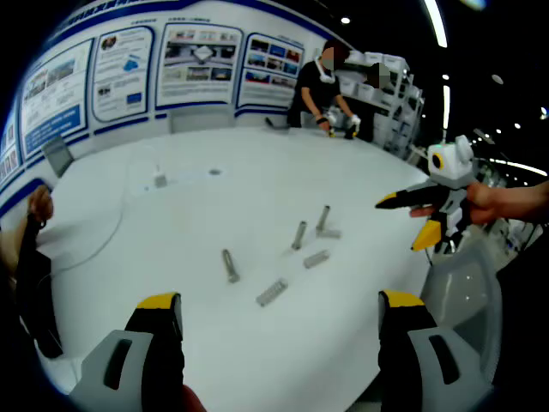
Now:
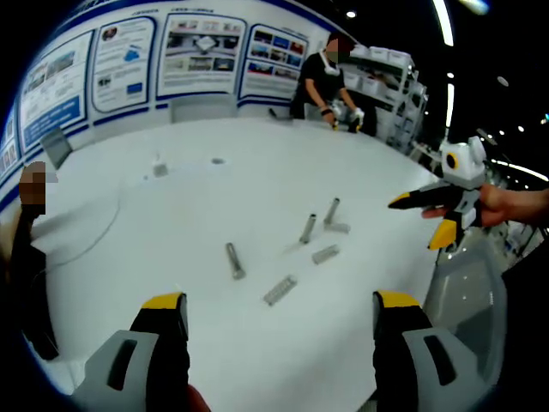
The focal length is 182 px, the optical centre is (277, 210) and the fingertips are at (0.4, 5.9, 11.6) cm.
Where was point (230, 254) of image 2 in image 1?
[226, 260]
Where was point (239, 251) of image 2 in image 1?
[234, 256]
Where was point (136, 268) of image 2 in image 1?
[136, 273]
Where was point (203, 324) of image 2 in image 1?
[200, 325]
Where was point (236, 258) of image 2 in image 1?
[231, 263]
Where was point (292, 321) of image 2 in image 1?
[284, 321]
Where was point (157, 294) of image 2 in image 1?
[152, 295]
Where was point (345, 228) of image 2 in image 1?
[337, 234]
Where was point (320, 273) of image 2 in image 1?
[311, 276]
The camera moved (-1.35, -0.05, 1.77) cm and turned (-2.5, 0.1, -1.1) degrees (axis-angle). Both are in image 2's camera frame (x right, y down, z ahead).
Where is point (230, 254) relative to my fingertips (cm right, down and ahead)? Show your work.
Match in image 1: (226, 260)
Lens distortion: small
Corrected for the turn = (226, 260) rotated by (2.5, -0.1, 1.1) degrees = (225, 251)
Shift in x = 225 - 230 = -5 px, too small to triangulate
Depth by eye ~ 25.3 cm
Right of the camera ~ -6.9 cm
Down from the camera ~ 6.4 cm
From the fingertips = (right, down, depth) - fingertips = (-6.9, 6.4, 25.3) - (0.4, 5.9, 11.6) = (-7.3, 0.5, 13.7) cm
Between the fingers? no
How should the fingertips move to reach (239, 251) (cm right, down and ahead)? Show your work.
Match in image 1: (234, 256)
Lens distortion: small
Corrected for the turn = (234, 256) rotated by (2.5, -0.1, 1.1) degrees = (233, 247)
Shift in x = 233 - 239 = -6 px, too small to triangulate
Depth by eye ~ 27.0 cm
Right of the camera ~ -5.8 cm
Down from the camera ~ 6.3 cm
From the fingertips = (right, down, depth) - fingertips = (-5.8, 6.3, 27.0) - (0.4, 5.9, 11.6) = (-6.2, 0.4, 15.4) cm
Between the fingers? no
